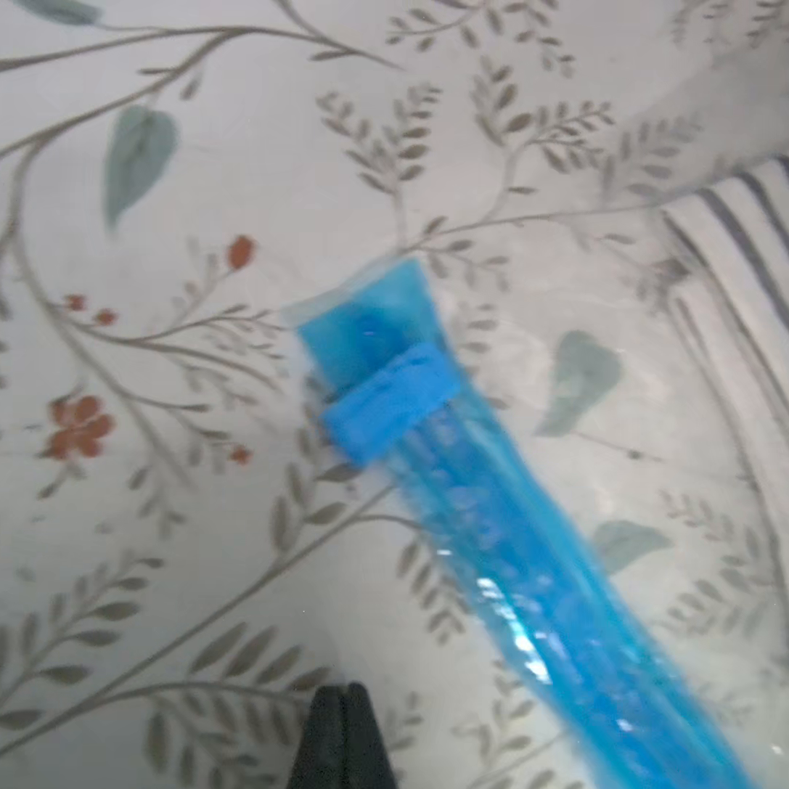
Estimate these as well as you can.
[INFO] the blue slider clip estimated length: 31 mm
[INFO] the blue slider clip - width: 13 mm
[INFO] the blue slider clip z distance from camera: 105 mm
